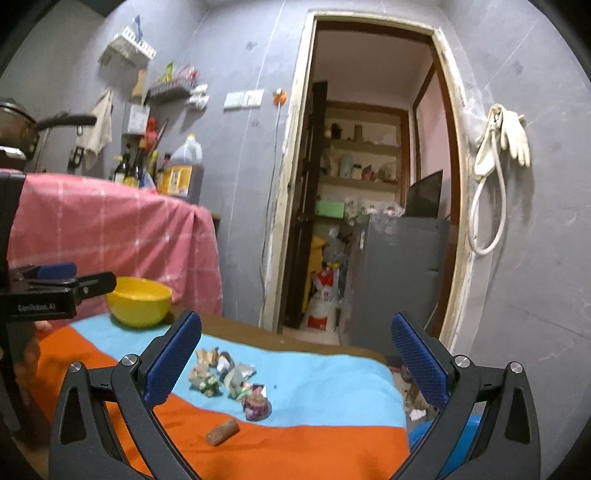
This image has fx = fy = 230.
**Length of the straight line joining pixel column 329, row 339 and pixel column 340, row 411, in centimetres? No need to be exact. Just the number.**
141

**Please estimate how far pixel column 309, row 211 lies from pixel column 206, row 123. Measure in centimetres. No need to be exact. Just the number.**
103

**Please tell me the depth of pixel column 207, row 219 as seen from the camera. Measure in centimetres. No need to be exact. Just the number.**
70

